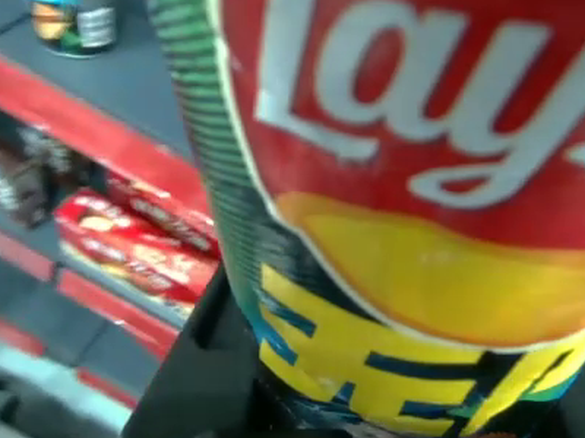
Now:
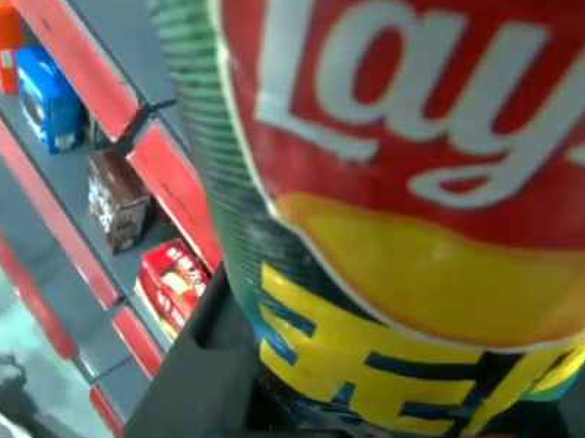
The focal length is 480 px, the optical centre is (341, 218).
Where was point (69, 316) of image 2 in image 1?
[25, 319]
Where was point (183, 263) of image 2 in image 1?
[98, 206]
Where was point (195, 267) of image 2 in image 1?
[111, 205]
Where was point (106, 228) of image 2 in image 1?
[8, 206]
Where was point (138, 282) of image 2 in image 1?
[63, 241]
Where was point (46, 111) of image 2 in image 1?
out of view
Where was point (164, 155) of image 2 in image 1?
[7, 76]
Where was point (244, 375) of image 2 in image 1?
on the gripper
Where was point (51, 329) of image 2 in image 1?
[14, 337]
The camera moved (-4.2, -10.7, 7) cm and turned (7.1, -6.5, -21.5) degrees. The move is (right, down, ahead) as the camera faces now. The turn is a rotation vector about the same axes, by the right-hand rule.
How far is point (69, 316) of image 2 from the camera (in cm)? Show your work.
Match in image 1: (25, 319)
Lens distortion: small
Without the rotation = (25, 319) rotated by (-7.1, 6.5, 21.5) degrees = (68, 264)
Disparity in y = 264 − 316 = -52 px
Pixels from centre = 264 − 218 = 46 px
Depth = (focal length × move down − pixels from centre × move ahead) / disparity = (480 × (-10.7) − 46 × 7) / (-52) = (-5136 − 322) / (-52) = -5458 / (-52) = 105.0 cm
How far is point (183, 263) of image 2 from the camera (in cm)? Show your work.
Match in image 1: (98, 206)
Lens distortion: small
Without the rotation = (98, 206) rotated by (-7.1, 6.5, 21.5) degrees = (172, 189)
Disparity in y = 189 − 263 = -74 px
Pixels from centre = 189 − 218 = -29 px
Depth = (focal length × move down − pixels from centre × move ahead) / disparity = (480 × (-10.7) − (-29) × 7) / (-74) = (-5136 − (-203)) / (-74) = -4933 / (-74) = 66.7 cm
